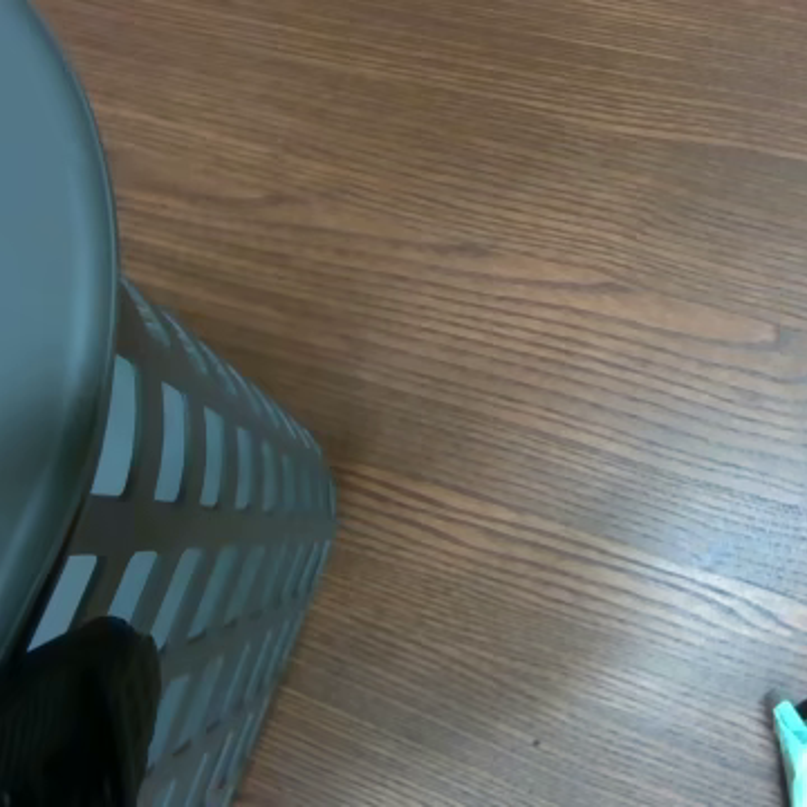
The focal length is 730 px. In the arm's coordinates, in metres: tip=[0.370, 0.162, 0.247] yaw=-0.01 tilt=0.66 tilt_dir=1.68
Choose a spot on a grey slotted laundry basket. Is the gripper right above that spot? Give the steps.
Grey slotted laundry basket: pixel (48, 474)
Where the gripper would land: (541, 584)
Gap right in the picture ≈ -0.048 m
Gap up in the picture ≈ 0.022 m
Picture right, in the arm's axes = (cos(yaw), sin(yaw)) = (cos(-0.01), sin(-0.01)) = (1.000, -0.010)
Picture up, in the arm's axes = (-sin(yaw), cos(yaw)) = (0.010, 1.000)
Move = gap right × picture right + gap up × picture up = -0.048 × (1.000, -0.010) + 0.022 × (0.010, 1.000) = (-0.048, 0.022) m
Target = tip + move = (0.370, 0.162) + (-0.048, 0.022) = (0.322, 0.184) m
Length of the move = √((-0.048)² + 0.022²) = 0.053 m
Lined up (within 0.02 m)? 0.053 ≥ 0.02, so no
